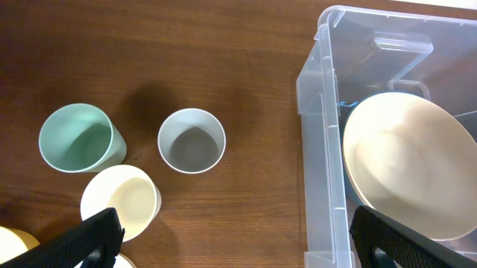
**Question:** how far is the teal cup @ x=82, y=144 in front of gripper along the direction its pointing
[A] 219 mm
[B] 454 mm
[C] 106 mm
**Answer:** A

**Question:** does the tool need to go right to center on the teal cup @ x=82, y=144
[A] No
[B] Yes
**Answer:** A

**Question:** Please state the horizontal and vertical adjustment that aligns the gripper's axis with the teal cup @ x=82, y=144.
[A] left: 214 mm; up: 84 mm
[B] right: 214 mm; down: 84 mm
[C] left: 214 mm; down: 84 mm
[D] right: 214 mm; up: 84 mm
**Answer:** C

